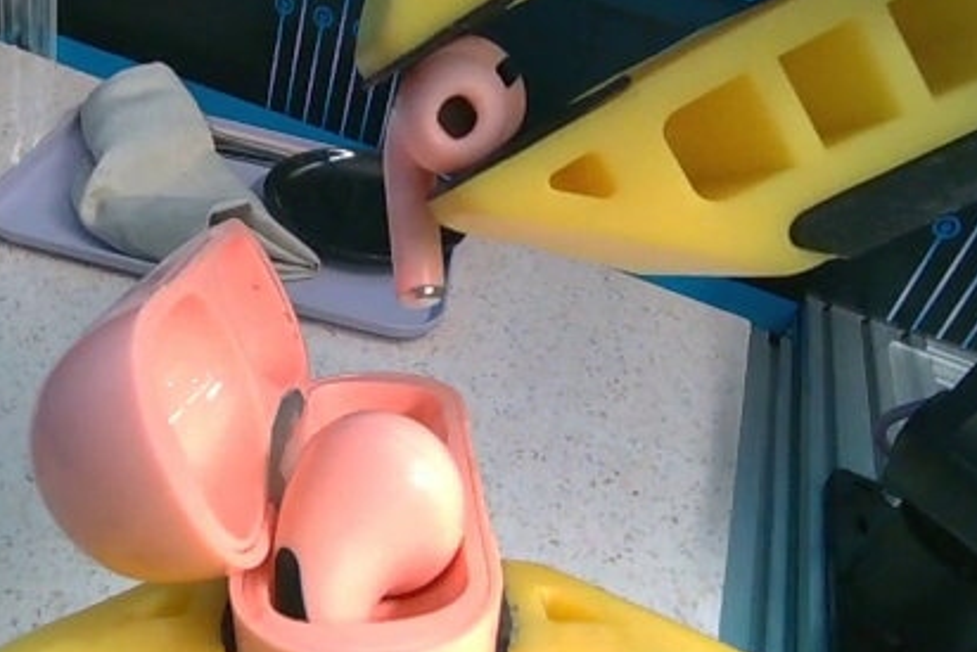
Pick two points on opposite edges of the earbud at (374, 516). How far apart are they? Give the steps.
Real size: about 1.4 cm
Opposite edges: (278, 516), (463, 516)
Apparent size = 463 - 278 = 185 px
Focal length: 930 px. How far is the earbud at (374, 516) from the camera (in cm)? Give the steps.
Distance = focal length * real size / apparent size = 930 * 1.4 / 185 = 7.0 cm
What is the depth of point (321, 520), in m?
0.07
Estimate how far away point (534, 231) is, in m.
0.10
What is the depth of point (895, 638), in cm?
42.9
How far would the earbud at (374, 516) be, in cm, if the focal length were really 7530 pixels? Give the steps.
Distance = focal length * real size / apparent size = 7530 * 1.4 / 185 = 57.0 cm
